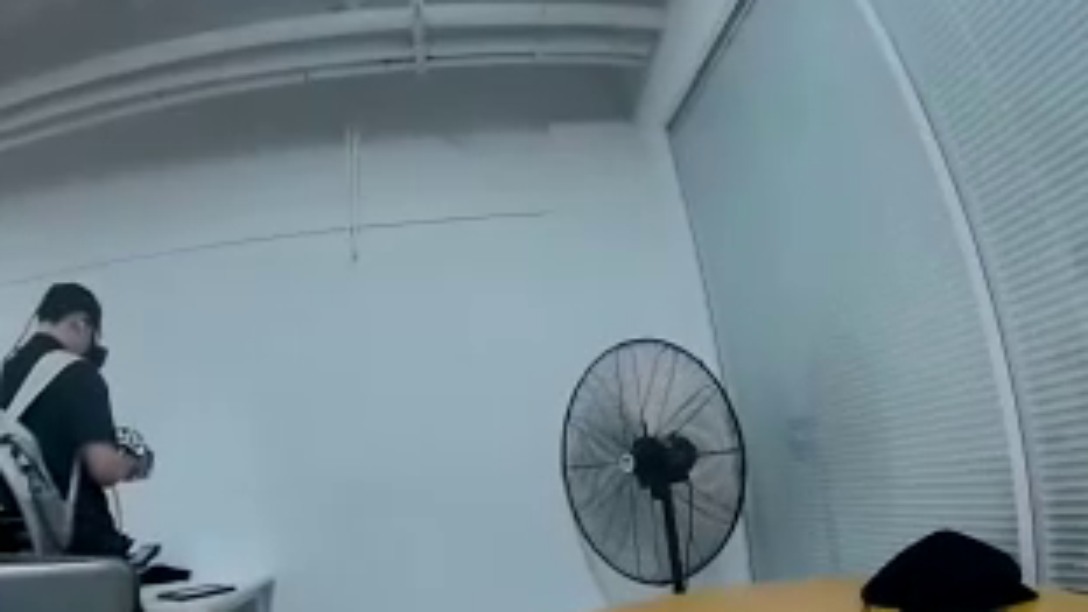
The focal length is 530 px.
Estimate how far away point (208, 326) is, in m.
1.957
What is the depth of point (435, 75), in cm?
229.9
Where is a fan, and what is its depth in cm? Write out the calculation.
Pixel: (648, 449)
Endpoints: (564, 466), (743, 466)
Size in the image = 743 - 564 = 179 px
Actual size ~ 55.2 cm
Depth = focal length * actual size / size in the image = 530 * 55.2 / 179 = 163.4 cm
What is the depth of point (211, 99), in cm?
216.9
